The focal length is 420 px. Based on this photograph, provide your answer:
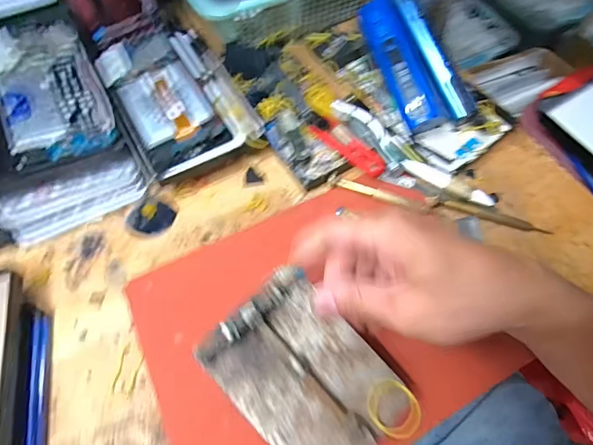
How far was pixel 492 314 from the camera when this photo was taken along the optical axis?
21.4 centimetres

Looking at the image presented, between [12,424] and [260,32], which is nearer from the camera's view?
[12,424]

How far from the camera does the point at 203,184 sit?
39.7cm

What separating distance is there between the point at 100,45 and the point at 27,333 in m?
0.26

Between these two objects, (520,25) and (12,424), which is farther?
(520,25)

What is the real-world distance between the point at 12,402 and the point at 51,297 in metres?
0.08

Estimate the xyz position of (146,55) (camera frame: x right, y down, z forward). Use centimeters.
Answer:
(-13.8, -15.9, 42.4)

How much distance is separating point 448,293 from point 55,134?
326mm

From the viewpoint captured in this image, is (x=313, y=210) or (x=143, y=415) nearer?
(x=143, y=415)

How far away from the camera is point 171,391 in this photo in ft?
1.02

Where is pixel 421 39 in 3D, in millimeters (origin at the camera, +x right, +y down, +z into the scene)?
(121, -177, 389)

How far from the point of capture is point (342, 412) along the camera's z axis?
25.4 cm

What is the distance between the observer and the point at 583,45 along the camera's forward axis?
0.53 metres

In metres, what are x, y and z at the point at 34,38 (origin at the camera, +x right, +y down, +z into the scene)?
(-0.227, -0.163, 0.412)

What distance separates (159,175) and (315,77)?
0.18 m

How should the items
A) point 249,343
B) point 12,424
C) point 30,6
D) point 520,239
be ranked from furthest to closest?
point 30,6
point 520,239
point 12,424
point 249,343

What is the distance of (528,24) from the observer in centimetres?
57.8

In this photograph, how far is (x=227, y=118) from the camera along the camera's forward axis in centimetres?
38.9

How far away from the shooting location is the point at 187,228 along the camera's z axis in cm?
38.0

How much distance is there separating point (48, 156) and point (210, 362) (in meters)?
0.21

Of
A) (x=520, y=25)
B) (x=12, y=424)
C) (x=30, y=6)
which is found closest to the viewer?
(x=12, y=424)

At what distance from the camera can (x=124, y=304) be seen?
354 millimetres

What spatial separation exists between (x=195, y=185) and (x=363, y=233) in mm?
202
